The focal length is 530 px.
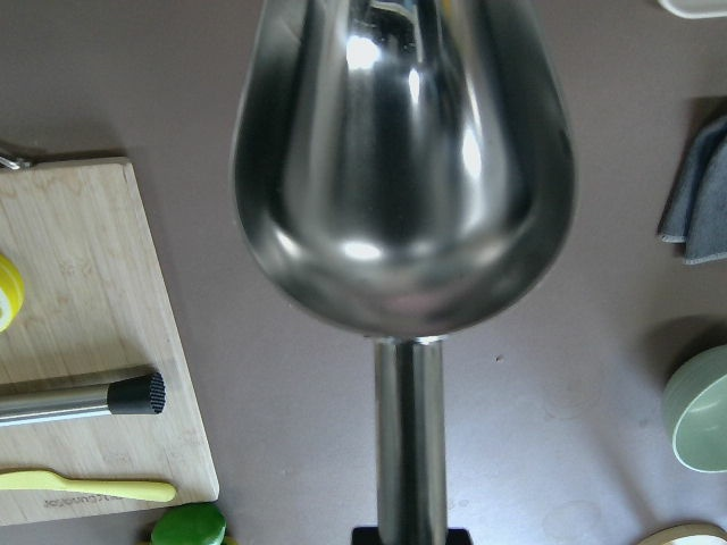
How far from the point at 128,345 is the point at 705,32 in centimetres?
47.2

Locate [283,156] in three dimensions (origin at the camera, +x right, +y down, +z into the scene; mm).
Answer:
(-17, -24, 111)

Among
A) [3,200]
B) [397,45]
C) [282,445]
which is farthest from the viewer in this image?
[282,445]

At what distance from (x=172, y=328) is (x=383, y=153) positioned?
0.352 meters

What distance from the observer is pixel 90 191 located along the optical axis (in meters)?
0.346

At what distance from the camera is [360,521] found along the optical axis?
55.7cm

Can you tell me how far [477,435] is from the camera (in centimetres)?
51.5

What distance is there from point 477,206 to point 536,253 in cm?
2.2

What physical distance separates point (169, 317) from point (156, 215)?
0.082 meters

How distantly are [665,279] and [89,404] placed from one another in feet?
1.572

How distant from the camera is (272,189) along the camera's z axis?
11.4cm

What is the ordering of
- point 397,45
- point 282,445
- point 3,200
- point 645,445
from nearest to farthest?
point 397,45, point 3,200, point 282,445, point 645,445

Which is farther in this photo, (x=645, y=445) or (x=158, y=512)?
(x=645, y=445)

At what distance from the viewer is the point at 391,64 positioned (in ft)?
0.325

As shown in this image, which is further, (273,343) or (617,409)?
(617,409)

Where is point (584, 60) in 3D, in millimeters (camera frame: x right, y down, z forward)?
(149, -143, 356)

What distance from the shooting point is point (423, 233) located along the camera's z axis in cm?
10.6

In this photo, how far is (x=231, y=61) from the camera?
334mm

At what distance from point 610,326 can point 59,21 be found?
0.474 meters

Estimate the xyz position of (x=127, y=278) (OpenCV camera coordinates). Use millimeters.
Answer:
(-171, 6, 379)

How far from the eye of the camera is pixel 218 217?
0.382 metres

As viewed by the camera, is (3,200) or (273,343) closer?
(3,200)

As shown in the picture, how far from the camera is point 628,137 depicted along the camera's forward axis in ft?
1.267
